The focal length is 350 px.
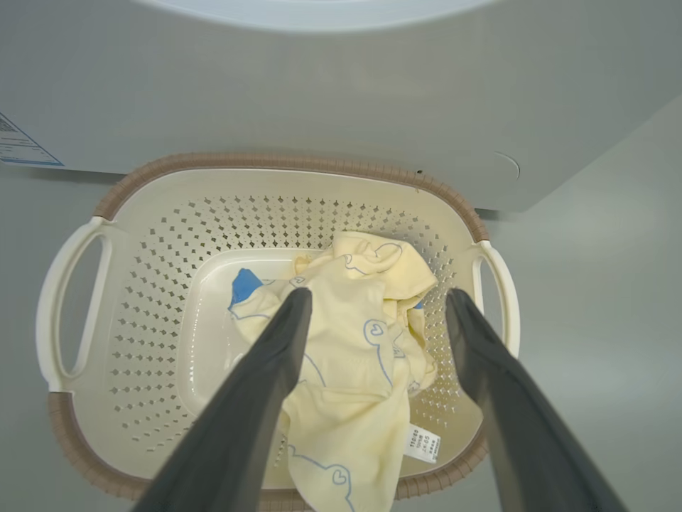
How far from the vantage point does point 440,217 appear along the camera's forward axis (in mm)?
292

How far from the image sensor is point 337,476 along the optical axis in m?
0.205

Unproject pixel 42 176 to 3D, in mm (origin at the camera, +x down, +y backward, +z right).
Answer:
(-88, -401, -325)

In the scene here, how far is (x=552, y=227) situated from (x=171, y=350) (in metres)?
0.462

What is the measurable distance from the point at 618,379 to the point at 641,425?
0.186 ft

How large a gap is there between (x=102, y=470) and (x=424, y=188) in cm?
27.8

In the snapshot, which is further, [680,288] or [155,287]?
[680,288]

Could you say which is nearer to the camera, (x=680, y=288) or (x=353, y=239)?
(x=353, y=239)

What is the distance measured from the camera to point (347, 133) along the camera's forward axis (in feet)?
0.930

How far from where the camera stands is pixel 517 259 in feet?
1.371

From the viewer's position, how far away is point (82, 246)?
0.783 feet

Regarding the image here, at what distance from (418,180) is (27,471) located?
1.389ft

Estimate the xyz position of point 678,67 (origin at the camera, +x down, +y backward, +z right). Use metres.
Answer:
(-0.117, -0.184, 0.208)

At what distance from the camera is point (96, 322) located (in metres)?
0.251

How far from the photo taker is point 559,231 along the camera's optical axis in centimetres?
43.5

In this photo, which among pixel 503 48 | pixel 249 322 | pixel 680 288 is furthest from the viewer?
pixel 680 288

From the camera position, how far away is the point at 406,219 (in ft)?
1.043

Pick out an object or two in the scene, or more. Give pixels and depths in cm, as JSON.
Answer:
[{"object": "clothes", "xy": [352, 355], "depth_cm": 22.1}]
